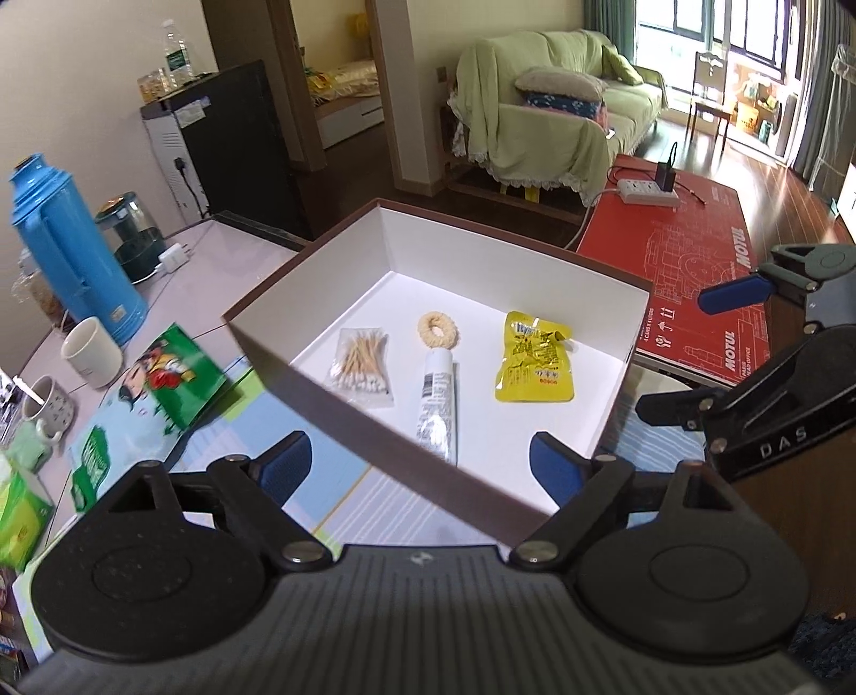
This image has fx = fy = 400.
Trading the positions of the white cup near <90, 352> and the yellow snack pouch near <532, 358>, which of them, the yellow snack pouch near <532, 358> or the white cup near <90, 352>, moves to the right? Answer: the white cup
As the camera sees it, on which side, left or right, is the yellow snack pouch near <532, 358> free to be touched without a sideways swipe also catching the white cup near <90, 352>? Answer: right
